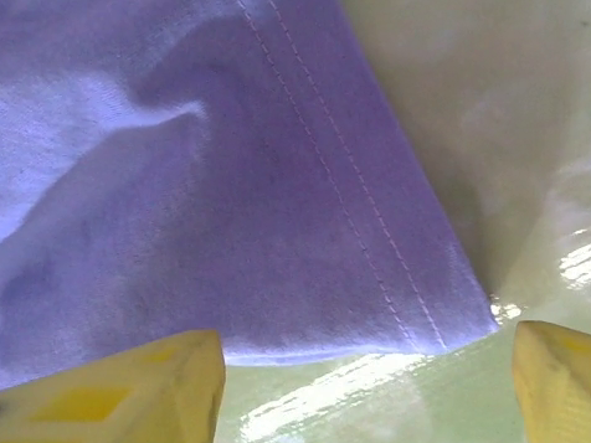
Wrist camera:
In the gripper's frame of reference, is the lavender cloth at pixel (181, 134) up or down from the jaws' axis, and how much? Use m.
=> up 0.027
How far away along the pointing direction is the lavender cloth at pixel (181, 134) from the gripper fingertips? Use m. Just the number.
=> 0.043
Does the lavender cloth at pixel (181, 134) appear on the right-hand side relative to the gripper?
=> No.
